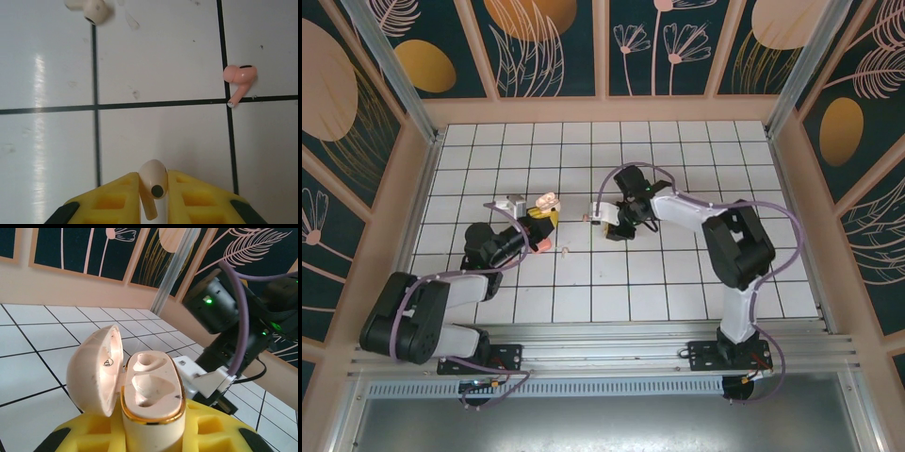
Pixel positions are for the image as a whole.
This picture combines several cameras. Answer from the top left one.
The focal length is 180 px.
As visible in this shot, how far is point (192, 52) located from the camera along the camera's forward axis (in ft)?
0.466

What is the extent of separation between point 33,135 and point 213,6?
169 millimetres

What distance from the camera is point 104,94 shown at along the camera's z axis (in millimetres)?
137

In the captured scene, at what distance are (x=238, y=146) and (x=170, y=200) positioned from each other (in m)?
0.095

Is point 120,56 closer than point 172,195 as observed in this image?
No

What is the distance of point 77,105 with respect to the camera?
5.32 inches

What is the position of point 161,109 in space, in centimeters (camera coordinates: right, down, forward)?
(1.0, -0.3, 13.8)

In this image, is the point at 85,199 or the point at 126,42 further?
the point at 126,42

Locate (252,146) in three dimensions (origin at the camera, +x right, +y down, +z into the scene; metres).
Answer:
(0.078, 0.024, 0.138)

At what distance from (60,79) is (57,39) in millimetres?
31

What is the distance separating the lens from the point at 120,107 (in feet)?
0.447

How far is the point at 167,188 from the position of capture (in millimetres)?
77

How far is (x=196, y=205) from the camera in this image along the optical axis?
0.072 meters

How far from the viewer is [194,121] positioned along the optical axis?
138 millimetres

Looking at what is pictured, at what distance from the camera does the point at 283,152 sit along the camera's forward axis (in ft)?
0.456
